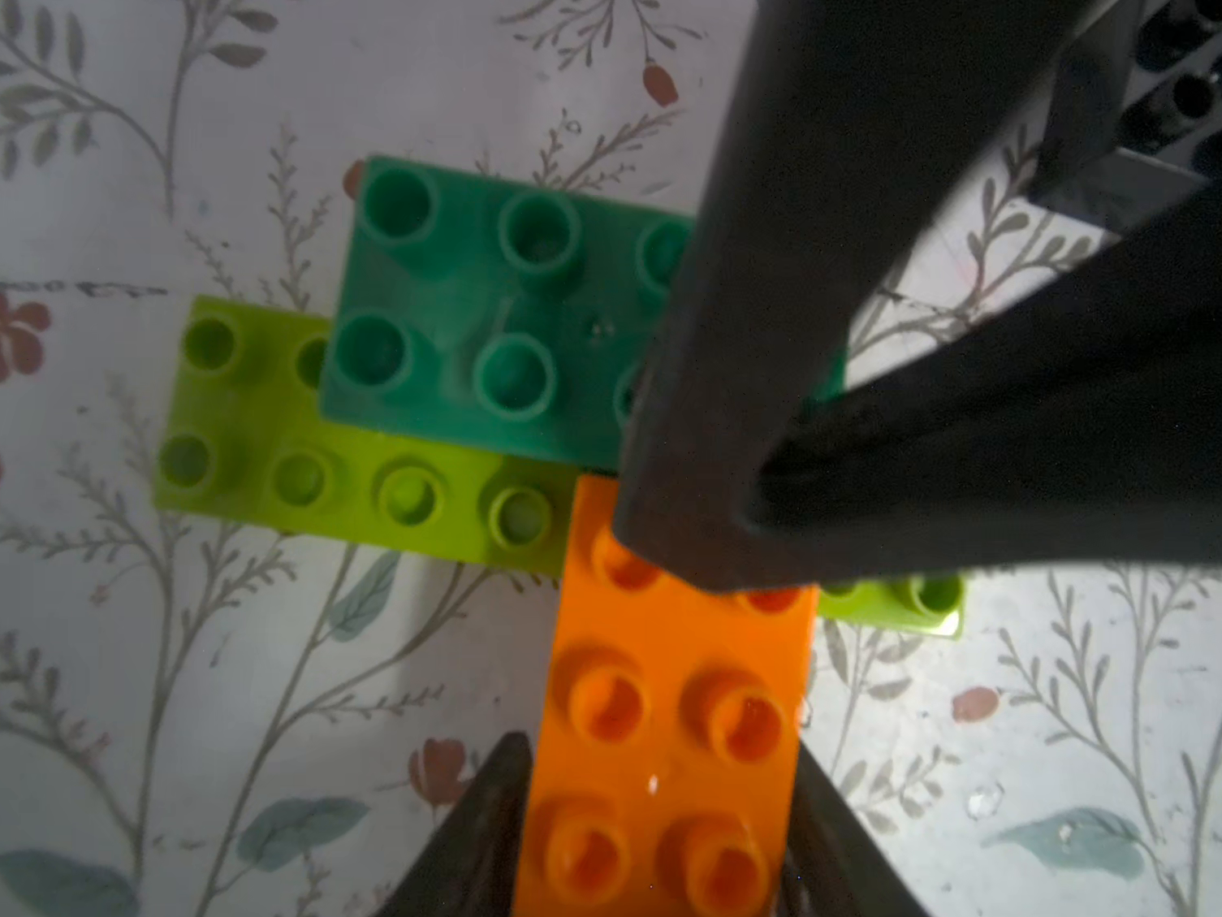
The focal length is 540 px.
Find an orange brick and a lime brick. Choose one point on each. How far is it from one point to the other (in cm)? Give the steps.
Orange brick: pixel (676, 727), depth ≈ 7.1 cm
Lime brick: pixel (353, 482), depth ≈ 8.4 cm
Difference in the image plane ≈ 5.7 cm
Depth difference = 8.4 - 7.1 = 1.3 cm
Distance = √(difference in the image plane² + depth difference²) = √(5.7² + 1.3²) = 5.8 cm
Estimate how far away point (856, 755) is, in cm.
9.9
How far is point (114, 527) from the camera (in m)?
0.094
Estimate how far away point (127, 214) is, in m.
0.096
